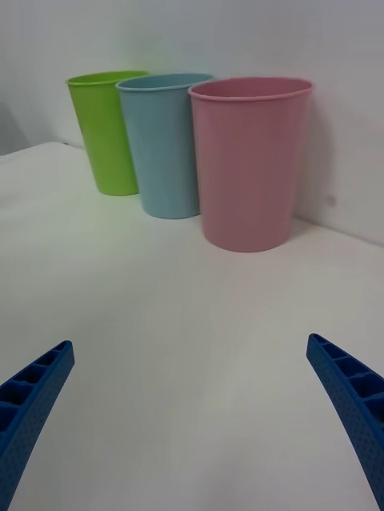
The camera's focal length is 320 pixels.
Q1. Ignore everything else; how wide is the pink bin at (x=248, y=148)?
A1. About 0.139 metres.

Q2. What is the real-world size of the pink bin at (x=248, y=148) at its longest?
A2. About 0.261 metres.

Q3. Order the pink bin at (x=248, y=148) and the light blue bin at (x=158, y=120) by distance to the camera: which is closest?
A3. The pink bin.

